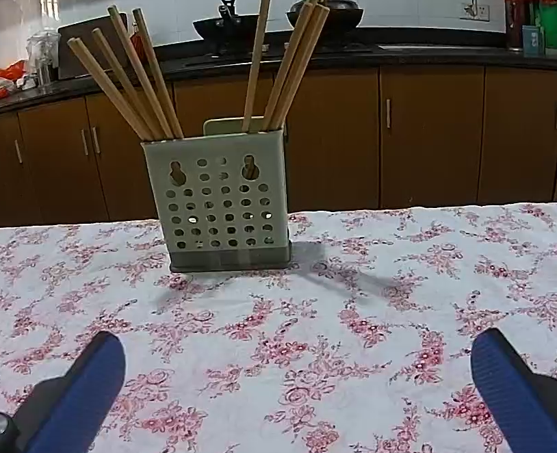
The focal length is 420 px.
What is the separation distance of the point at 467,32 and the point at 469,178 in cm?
83.5

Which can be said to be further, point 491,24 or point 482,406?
point 491,24

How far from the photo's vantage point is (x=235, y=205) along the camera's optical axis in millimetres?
404

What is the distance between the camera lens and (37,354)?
32.2cm

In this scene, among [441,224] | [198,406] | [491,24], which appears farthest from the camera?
[491,24]

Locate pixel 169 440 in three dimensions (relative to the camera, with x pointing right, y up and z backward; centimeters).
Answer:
(-7.3, -14.1, -24.6)

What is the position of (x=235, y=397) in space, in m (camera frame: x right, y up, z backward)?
(-0.032, -0.121, -0.279)

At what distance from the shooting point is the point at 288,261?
1.437 ft

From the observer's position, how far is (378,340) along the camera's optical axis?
319 mm

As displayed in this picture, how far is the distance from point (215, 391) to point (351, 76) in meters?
1.36

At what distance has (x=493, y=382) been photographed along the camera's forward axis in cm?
9.5

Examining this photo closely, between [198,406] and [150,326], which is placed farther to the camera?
[150,326]

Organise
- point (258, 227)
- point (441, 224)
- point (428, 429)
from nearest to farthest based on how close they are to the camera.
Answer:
point (428, 429)
point (258, 227)
point (441, 224)

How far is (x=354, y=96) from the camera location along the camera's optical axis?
1.46 metres

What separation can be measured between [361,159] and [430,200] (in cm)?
33.4

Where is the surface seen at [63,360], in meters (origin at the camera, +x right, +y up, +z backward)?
(-0.186, -0.116, -0.317)

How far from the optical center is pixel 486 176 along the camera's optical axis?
1555 mm

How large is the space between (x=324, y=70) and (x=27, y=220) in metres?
1.51

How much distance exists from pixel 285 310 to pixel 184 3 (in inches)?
76.82

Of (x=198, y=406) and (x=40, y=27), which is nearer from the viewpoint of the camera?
(x=198, y=406)

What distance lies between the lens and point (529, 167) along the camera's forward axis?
59.87 inches

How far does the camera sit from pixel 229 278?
0.42m

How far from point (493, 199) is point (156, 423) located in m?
1.68
